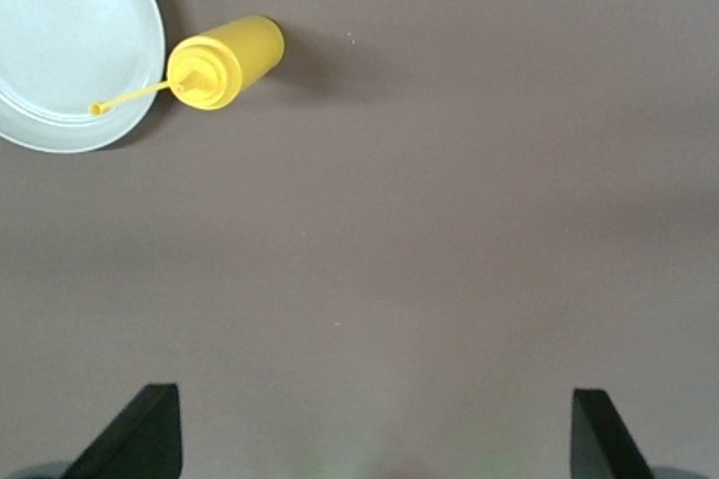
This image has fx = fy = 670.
Prompt: How far in front of the tool tip does the yellow squeeze bottle sit along the gripper's axis, ignoring sideways offset?
Response: 26.4 centimeters.

Prompt: Which way is the yellow squeeze bottle from the fingertips, left or right, and how far?
Response: Left: 11.7 centimeters.

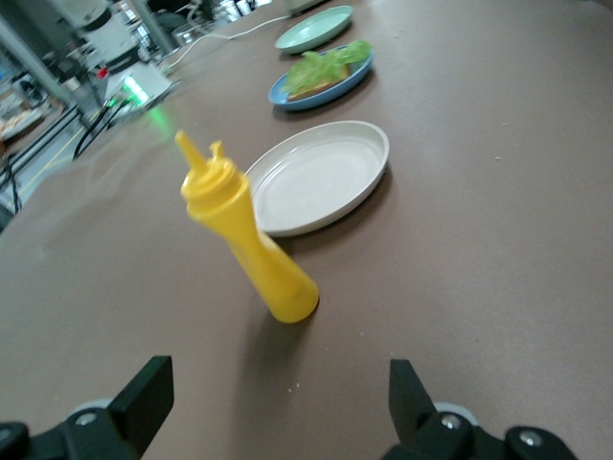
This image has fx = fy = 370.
Prompt: How far in front of the tool tip does the yellow squeeze bottle sit along the gripper's axis, ignoring sideways offset?
Response: 7.1 centimeters.

Prompt: Which way is the yellow squeeze bottle from the fingertips, left or right, and how far?
Response: Left: 4.5 centimeters.

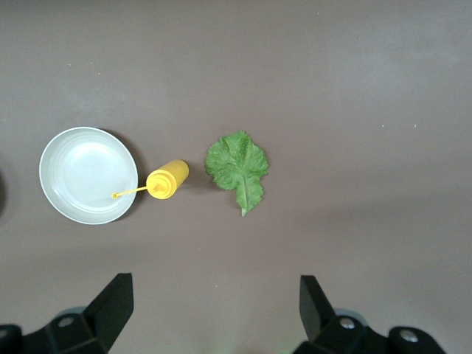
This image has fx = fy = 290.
Prompt: How far in front of the tool tip does the leaf at [237, 164] sit along the gripper's axis, ignoring sideways offset?
Response: 41.1 centimeters.

Prompt: Which way is the leaf at [237, 164] from the fingertips, left or right, and how far?
Response: Right: 1.3 centimeters.

